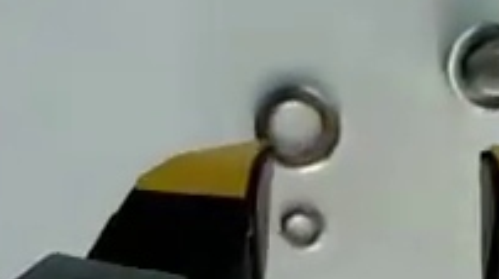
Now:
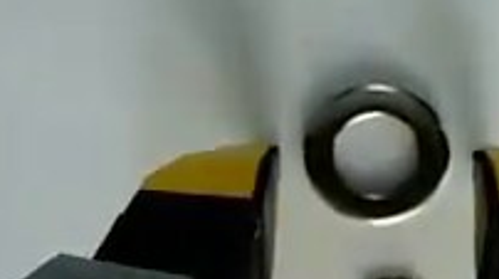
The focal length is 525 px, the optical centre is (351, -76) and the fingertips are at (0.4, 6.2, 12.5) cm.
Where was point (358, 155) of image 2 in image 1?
[285, 128]
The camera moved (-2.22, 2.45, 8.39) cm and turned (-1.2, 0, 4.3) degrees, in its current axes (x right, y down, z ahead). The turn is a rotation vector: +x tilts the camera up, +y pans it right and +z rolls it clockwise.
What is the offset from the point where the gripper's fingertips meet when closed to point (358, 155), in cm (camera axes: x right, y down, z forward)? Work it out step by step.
Same point in image 1: (285, 128)
Lens distortion: too large to triangulate
Depth ≈ 12.1 cm
Right of the camera ≈ 0.2 cm
Down from the camera ≈ 5.7 cm
From the fingertips = (right, down, depth) - fingertips = (0.2, 5.7, 12.1) - (0.4, 6.2, 12.5) = (-0.2, -0.5, -0.4) cm
Between the fingers? yes
